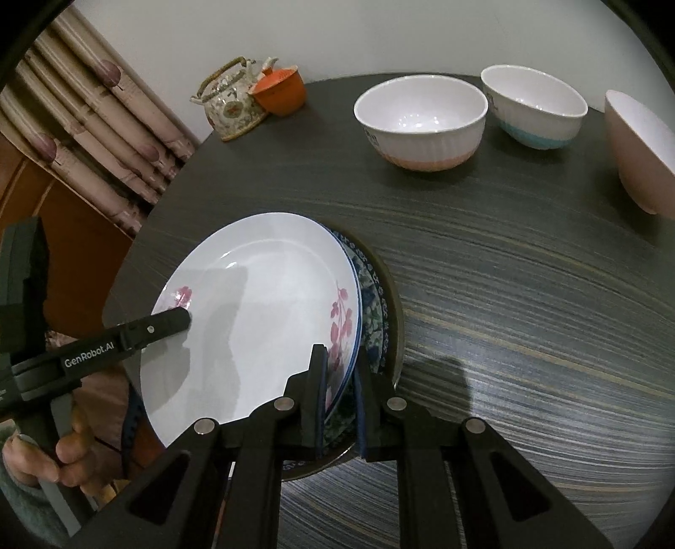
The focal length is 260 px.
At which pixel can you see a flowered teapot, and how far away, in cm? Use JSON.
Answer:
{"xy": [230, 99], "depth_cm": 31.4}

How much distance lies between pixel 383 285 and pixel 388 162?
0.138 meters

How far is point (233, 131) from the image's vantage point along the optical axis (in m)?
0.366

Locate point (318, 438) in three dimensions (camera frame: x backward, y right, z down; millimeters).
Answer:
(-66, -7, 45)

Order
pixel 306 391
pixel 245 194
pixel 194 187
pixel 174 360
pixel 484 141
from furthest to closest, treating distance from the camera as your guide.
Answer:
1. pixel 194 187
2. pixel 245 194
3. pixel 484 141
4. pixel 174 360
5. pixel 306 391

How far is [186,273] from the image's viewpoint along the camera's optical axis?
0.180m

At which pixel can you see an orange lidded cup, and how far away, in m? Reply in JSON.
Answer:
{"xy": [280, 91], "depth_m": 0.293}

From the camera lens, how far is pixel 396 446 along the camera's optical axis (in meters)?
0.063

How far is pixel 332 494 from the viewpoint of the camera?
0.131m

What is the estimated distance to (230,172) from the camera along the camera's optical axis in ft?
1.071

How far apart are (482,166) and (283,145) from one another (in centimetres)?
24.6

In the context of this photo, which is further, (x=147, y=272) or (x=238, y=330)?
(x=147, y=272)

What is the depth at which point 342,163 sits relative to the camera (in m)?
0.244

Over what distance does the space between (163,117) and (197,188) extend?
58.5cm

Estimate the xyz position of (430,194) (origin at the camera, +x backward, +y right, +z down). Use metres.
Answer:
(-0.193, 0.074, -0.073)

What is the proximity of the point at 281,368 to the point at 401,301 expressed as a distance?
0.088m

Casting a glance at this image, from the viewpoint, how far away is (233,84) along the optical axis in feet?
0.999

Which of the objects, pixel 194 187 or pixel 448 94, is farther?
pixel 194 187

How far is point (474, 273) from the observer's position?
0.158 meters

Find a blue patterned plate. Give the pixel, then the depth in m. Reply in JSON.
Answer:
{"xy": [373, 308], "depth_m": 0.145}
